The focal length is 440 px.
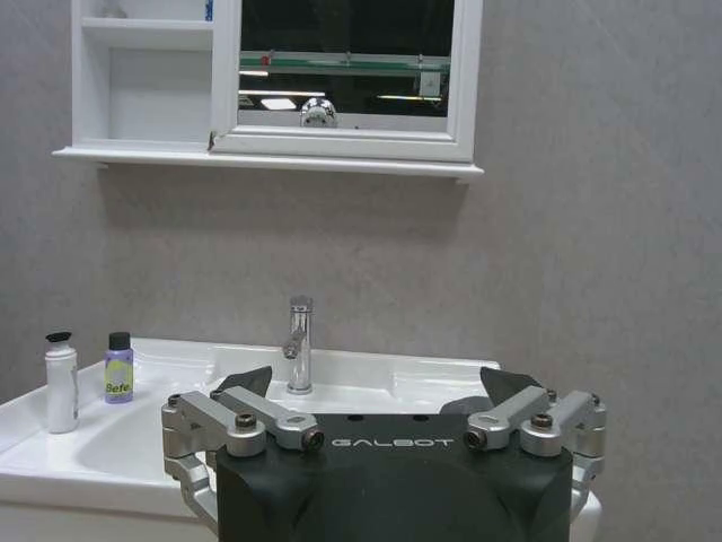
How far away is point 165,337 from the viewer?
0.96 m

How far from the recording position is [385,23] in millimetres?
802

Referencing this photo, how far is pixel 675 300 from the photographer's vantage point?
2.945 feet

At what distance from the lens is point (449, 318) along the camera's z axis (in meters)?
0.93

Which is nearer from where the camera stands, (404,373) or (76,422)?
(76,422)

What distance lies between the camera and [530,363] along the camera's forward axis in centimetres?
92.5

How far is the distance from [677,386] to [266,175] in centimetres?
96.3

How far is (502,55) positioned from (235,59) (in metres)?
0.52

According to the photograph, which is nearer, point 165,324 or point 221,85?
point 221,85

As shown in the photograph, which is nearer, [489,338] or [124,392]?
[124,392]

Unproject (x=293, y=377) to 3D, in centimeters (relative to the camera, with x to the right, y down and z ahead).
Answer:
(-12.3, 20.5, 87.7)

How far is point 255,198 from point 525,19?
2.126 ft

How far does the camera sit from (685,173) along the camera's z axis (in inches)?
34.48

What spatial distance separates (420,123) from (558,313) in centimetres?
48.0

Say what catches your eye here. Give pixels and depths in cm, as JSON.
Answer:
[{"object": "black cap", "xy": [59, 337], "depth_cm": 64.8}]

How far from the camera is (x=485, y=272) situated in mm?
913

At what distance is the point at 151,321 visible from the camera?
0.96 metres

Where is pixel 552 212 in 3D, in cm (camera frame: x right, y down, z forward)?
(40.0, -12.6, 89.6)
